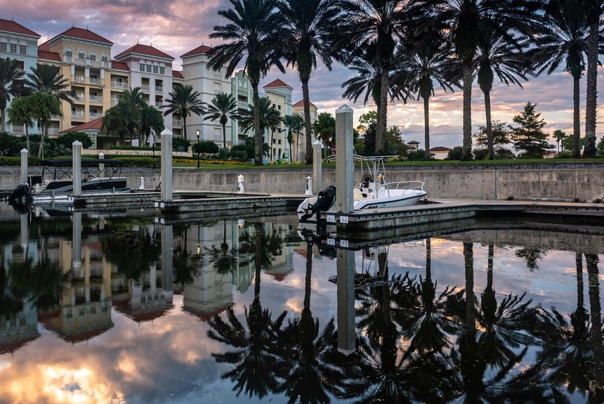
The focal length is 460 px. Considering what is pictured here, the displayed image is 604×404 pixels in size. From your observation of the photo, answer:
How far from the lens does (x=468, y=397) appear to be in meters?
4.52

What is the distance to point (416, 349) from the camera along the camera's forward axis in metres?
5.67

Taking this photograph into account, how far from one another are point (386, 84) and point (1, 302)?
27266mm

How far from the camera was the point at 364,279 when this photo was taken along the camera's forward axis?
931cm

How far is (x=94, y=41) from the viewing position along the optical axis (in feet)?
230

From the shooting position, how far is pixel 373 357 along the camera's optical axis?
5.41 metres

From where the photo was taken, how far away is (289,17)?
33615 mm

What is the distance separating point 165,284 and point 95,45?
7395 cm

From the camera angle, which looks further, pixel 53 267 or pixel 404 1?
pixel 404 1

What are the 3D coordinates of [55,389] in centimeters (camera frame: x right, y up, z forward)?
(-241, -183, 444)

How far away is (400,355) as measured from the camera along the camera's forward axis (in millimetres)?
5474

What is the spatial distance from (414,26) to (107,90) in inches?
2296

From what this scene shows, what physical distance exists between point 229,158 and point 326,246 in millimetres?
56502

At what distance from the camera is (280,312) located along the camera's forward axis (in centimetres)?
710

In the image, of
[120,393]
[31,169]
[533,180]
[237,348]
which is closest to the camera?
[120,393]

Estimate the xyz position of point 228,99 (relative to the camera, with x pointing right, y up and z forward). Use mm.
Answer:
(-11680, 16291, 71443)

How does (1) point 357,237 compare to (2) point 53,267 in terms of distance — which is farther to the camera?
(1) point 357,237

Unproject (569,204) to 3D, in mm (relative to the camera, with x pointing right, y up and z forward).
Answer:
(11644, -32, 21351)

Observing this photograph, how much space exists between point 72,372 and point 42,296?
337 centimetres

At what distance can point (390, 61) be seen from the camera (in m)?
34.6

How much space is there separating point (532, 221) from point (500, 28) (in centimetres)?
1318

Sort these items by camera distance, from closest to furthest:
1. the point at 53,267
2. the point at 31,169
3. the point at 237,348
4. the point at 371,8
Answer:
the point at 237,348, the point at 53,267, the point at 371,8, the point at 31,169

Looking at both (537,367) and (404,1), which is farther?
(404,1)
